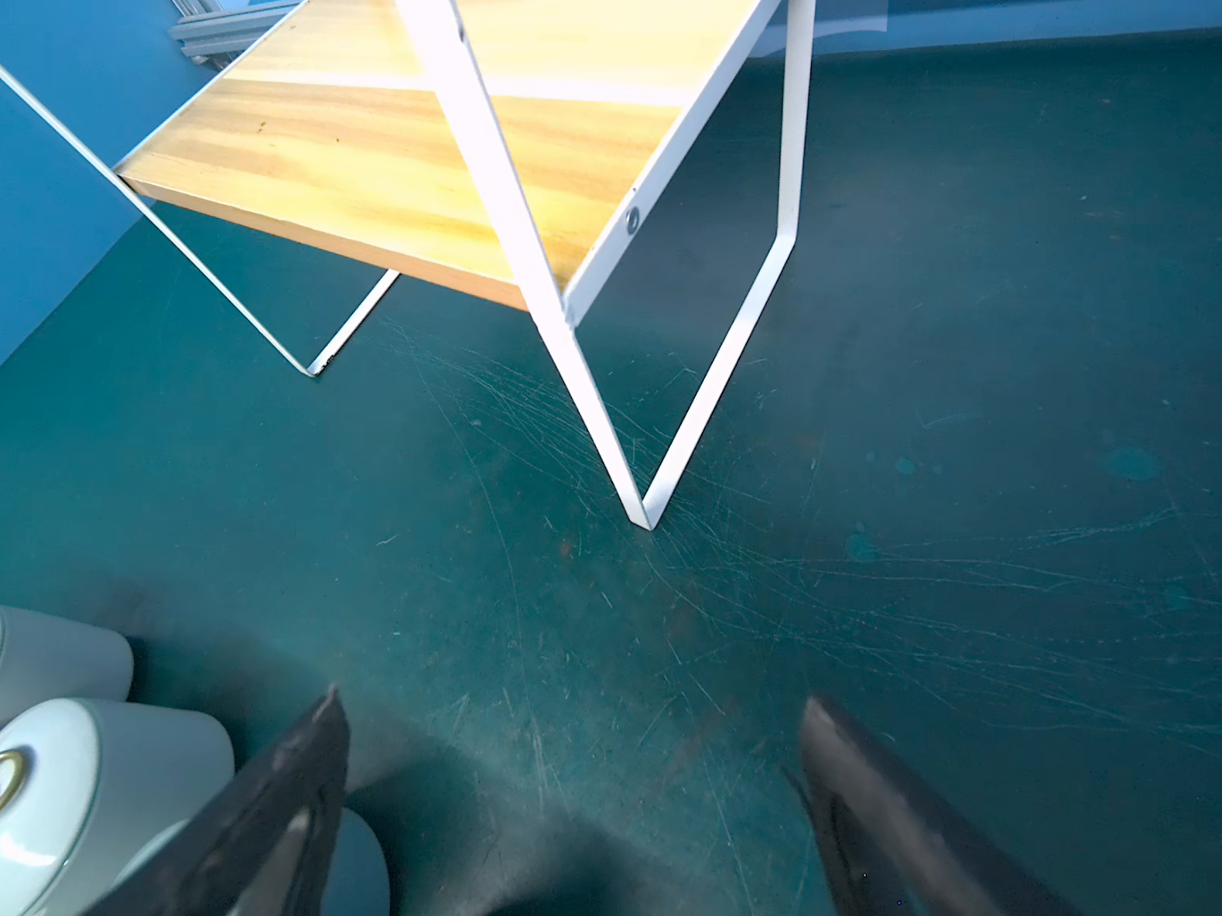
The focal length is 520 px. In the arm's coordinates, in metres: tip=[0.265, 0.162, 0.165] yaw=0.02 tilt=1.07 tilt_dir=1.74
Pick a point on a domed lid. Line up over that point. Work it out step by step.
Domed lid: at (14, 817)
Spot straight below the gripper: (658, 785)
Error right in the image ~ -0.227 m
Error up in the image ~ -0.013 m
Image right, in the arm's axes = (cos(yaw), sin(yaw)) = (cos(0.02), sin(0.02)) = (1.000, 0.020)
Image up, in the arm's axes = (-sin(yaw), cos(yaw)) = (-0.020, 1.000)
Move = error right * image right + error up * image up = -0.227 * (1.000, 0.020) + (-0.013) * (-0.020, 1.000) = (-0.227, -0.018) m
Goal = tip + move = (0.265, 0.162) + (-0.227, -0.018) = (0.038, 0.144) m
Length of the move = sqrt((-0.227)**2 + (-0.018)**2) = 0.228 m
Lined up to begin with (within 0.02 m)? 0.228 >= 0.02, so no
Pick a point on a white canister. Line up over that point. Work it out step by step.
White canister: at (91, 771)
Spot straight below the gripper: (658, 785)
Error right in the image ~ -0.211 m
Error up in the image ~ 0.001 m
Image right, in the arm's axes = (cos(yaw), sin(yaw)) = (cos(0.02), sin(0.02)) = (1.000, 0.020)
Image up, in the arm's axes = (-sin(yaw), cos(yaw)) = (-0.020, 1.000)
Move = error right * image right + error up * image up = -0.211 * (1.000, 0.020) + 0.001 * (-0.020, 1.000) = (-0.211, -0.003) m
Goal = tip + move = (0.265, 0.162) + (-0.211, -0.003) = (0.054, 0.159) m
Length of the move = sqrt((-0.211)**2 + (-0.003)**2) = 0.211 m
Lined up to begin with (within 0.02 m)? 0.211 >= 0.02, so no
